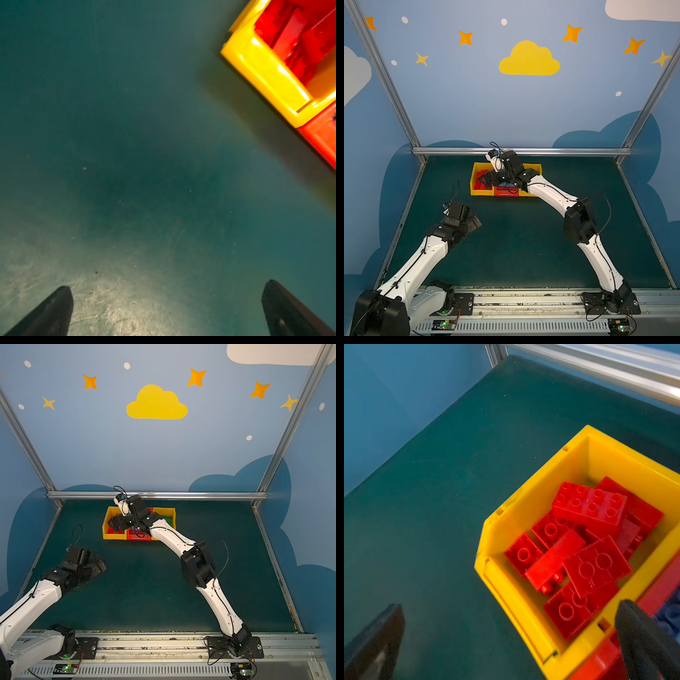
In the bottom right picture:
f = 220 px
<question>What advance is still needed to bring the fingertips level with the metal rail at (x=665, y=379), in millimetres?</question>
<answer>Roughly 198mm.</answer>
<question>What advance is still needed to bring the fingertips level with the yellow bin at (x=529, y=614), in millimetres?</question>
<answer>Roughly 68mm.</answer>
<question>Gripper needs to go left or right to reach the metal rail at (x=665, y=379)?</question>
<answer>Right.</answer>
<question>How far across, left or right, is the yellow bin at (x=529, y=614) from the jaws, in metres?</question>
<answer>0.028m right.</answer>
